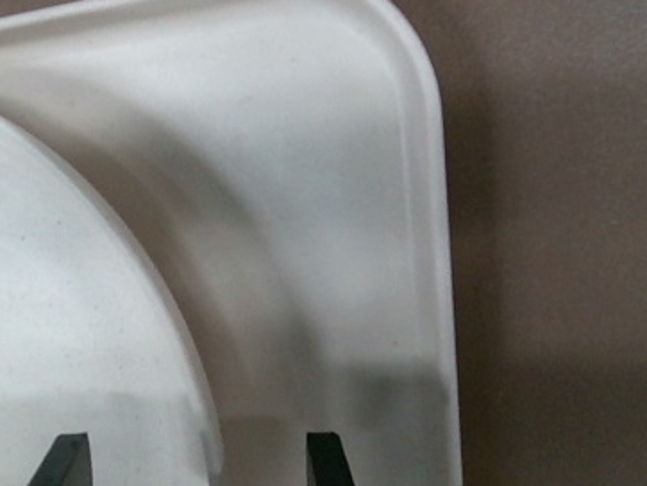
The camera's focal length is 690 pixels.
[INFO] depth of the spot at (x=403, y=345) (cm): 16
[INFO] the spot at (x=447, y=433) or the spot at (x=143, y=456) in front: spot at (x=447, y=433)
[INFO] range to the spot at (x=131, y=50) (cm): 17
